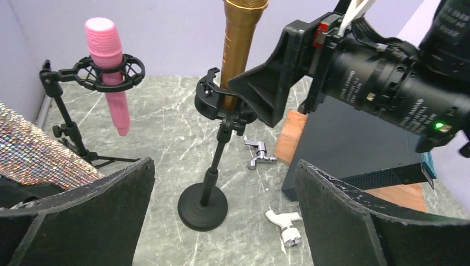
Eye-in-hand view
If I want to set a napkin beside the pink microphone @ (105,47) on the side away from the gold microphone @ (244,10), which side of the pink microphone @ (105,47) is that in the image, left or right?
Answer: left
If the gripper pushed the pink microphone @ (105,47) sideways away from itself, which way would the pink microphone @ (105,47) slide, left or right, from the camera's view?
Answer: left
